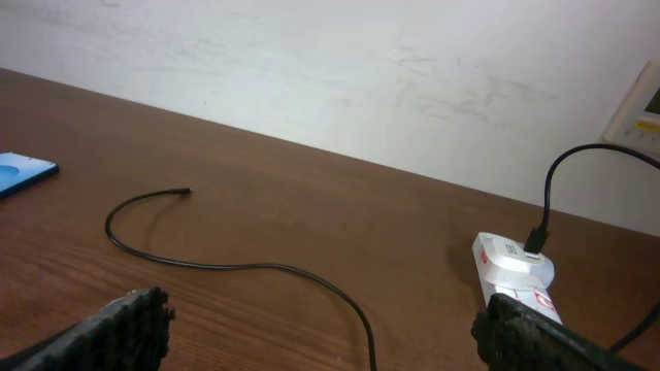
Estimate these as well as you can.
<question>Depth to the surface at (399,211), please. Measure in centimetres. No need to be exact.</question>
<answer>49 centimetres</answer>
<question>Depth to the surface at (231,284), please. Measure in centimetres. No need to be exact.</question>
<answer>32 centimetres</answer>
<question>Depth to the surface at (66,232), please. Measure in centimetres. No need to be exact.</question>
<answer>34 centimetres</answer>
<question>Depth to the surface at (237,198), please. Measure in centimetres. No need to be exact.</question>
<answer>45 centimetres</answer>
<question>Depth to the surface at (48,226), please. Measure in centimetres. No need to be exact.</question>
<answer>34 centimetres</answer>
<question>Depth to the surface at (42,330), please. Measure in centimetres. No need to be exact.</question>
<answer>25 centimetres</answer>
